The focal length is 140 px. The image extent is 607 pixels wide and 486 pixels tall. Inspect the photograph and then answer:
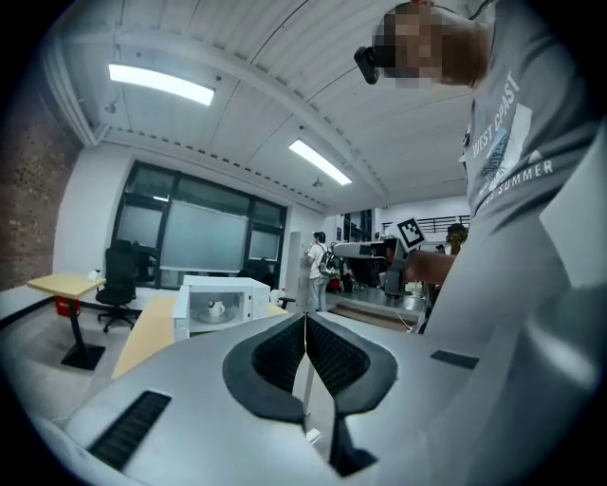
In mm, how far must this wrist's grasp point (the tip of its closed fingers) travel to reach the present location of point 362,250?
191

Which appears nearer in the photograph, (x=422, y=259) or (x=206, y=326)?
(x=422, y=259)

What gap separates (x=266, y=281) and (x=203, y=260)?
1.716 metres

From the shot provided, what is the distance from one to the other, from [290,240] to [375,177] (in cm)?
239.4

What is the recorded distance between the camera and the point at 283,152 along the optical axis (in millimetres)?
2200

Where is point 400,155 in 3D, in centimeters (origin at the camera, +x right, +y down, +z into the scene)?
(155.2, -143.5, 186.5)

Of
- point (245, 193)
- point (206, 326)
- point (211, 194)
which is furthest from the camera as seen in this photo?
point (245, 193)

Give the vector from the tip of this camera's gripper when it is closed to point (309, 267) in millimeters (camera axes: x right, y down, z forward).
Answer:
(84, 550, 3334)

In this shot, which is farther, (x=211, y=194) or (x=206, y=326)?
(x=211, y=194)

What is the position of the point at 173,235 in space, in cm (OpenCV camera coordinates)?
(-254.4, -12.9, 214.5)

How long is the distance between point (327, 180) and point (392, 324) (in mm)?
3295

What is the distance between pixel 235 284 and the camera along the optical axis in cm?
75.3

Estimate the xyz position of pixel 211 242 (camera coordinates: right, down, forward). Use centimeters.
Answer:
(-199.6, -0.1, 267.6)

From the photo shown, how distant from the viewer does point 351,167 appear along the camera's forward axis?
2.442m

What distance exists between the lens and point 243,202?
3.234 metres

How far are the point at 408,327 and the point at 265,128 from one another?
4019 mm

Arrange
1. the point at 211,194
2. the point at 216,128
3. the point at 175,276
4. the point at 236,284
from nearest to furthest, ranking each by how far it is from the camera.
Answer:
the point at 236,284 < the point at 216,128 < the point at 175,276 < the point at 211,194

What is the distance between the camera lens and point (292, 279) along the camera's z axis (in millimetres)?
3288

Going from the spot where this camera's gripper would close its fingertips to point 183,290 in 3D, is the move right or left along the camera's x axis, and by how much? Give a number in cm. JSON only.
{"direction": "left", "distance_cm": 51.1}

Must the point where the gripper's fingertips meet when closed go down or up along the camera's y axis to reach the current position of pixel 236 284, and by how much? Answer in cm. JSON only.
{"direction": "down", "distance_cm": 18.7}

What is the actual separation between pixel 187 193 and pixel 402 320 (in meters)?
5.110

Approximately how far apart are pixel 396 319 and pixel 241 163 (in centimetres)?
456.9

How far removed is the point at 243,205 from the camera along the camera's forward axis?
323.2 cm

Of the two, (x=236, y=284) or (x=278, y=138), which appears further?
(x=278, y=138)

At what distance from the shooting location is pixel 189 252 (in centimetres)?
236.0

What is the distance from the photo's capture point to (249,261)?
3.239 meters

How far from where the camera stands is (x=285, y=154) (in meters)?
2.256
